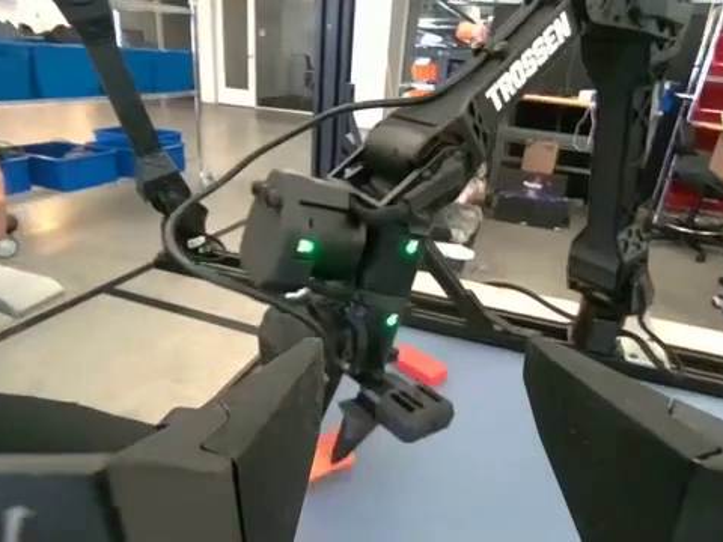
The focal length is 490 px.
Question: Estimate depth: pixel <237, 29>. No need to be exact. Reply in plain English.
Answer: It's 478cm away.

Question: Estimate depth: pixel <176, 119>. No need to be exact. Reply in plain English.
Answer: It's 414cm away.

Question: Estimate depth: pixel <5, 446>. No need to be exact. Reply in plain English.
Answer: It's 61cm away.

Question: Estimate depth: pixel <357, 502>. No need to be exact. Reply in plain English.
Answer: It's 38cm away.

